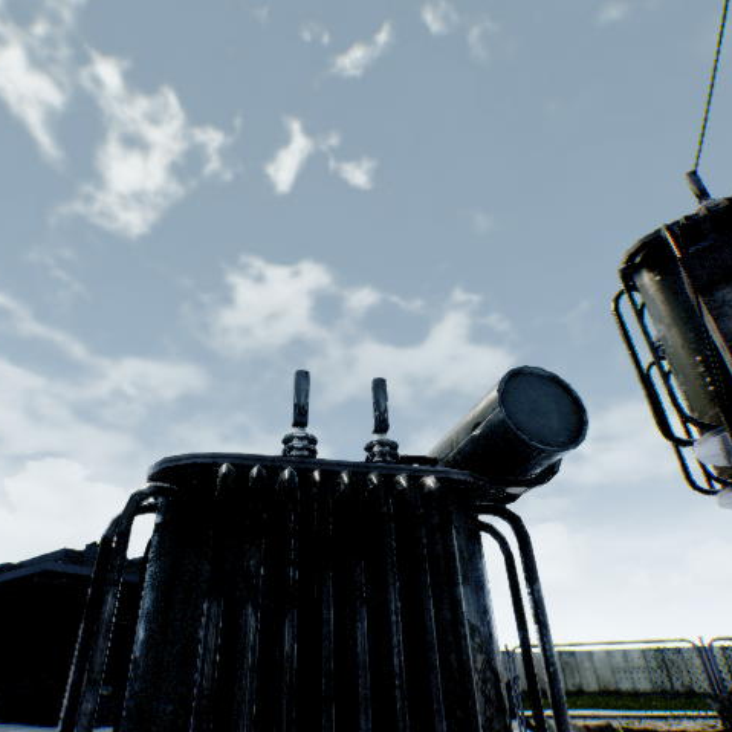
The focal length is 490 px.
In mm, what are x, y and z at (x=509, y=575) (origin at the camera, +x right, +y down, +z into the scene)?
(1200, 1815, 4221)

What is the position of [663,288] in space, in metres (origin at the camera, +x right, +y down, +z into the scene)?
(3.77, -0.95, 6.73)

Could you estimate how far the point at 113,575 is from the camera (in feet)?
9.25

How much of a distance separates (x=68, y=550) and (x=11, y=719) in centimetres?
1085

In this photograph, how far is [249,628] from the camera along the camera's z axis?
8.13 ft

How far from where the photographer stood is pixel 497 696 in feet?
10.6

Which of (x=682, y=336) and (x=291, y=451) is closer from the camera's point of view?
(x=291, y=451)

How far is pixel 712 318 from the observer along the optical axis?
2568mm

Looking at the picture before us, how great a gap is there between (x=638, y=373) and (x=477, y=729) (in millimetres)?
5571

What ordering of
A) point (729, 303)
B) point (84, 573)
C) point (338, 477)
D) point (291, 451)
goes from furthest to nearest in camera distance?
point (84, 573) → point (291, 451) → point (338, 477) → point (729, 303)

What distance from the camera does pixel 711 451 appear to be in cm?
599

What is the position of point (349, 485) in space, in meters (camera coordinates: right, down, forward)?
(-0.13, 0.79, 3.14)

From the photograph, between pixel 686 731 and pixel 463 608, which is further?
pixel 686 731

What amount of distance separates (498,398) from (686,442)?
348cm

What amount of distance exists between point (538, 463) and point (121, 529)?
3.25 metres

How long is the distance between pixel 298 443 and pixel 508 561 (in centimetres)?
209

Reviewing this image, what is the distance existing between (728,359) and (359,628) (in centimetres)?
231

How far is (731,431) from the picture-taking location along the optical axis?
13.7 feet

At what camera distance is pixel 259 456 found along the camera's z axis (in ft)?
11.4

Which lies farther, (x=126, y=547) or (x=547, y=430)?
(x=547, y=430)

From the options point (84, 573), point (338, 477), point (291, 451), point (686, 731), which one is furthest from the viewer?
point (84, 573)

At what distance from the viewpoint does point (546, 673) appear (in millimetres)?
3282

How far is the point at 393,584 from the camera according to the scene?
2.82 meters
